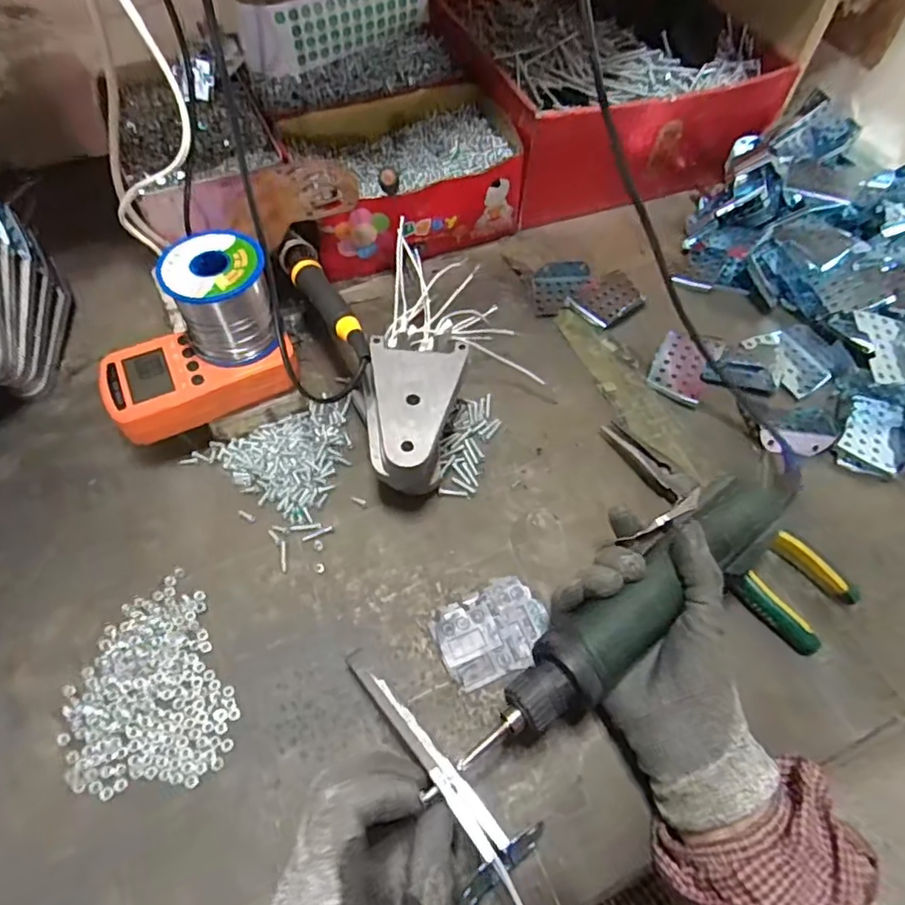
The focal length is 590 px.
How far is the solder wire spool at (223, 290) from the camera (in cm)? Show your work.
Endpoints: (218, 230), (218, 366)
Real span ≈ 9.4 cm
Apparent span = 366 - 230 = 136 px
Distance from the camera = focal length * real span / apparent span = 590 * 9.4 / 136 = 40.8 cm
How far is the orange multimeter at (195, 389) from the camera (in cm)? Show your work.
Endpoints: (105, 411), (278, 348)
Real span ≈ 13.2 cm
Apparent span = sqrt((278 - 105)^2 + (411 - 348)^2) = 184 px
Distance from the camera = focal length * real span / apparent span = 590 * 13.2 / 184 = 42.3 cm
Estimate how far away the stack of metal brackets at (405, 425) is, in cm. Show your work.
Endpoints: (430, 350), (398, 492)
Real span ≈ 10.5 cm
Apparent span = sqrt((430 - 398)^2 + (492 - 350)^2) = 146 px
Distance from the camera = focal length * real span / apparent span = 590 * 10.5 / 146 = 42.4 cm
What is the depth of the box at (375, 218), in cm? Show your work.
Endpoints: (318, 222), (523, 162)
Real span ≈ 21.0 cm
Apparent span = sqrt((523 - 318)^2 + (222 - 162)^2) = 214 px
Distance from the camera = focal length * real span / apparent span = 590 * 21.0 / 214 = 57.9 cm
